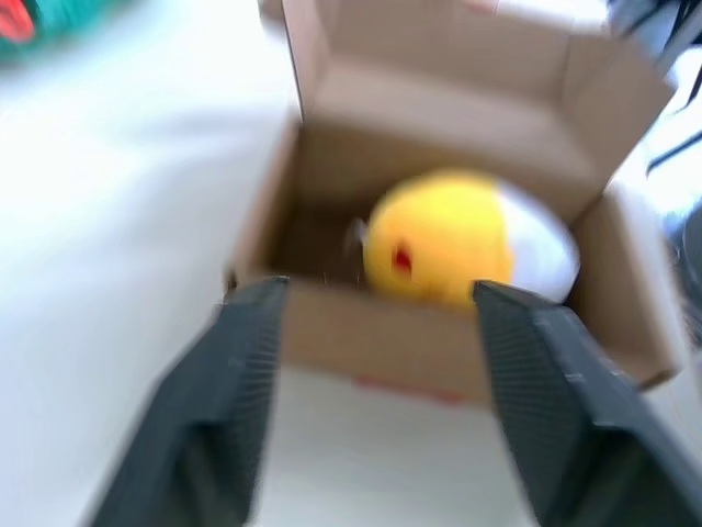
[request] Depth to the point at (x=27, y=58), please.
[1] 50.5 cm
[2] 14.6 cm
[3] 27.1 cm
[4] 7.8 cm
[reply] 3
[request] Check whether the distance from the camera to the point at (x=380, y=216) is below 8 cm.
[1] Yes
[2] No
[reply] 2
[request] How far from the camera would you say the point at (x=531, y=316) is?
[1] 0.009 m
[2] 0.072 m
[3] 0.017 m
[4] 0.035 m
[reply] 2
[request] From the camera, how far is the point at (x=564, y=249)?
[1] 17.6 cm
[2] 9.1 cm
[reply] 1
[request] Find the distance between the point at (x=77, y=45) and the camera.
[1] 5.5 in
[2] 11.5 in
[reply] 2
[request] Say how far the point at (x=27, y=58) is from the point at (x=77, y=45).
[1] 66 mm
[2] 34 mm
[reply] 2
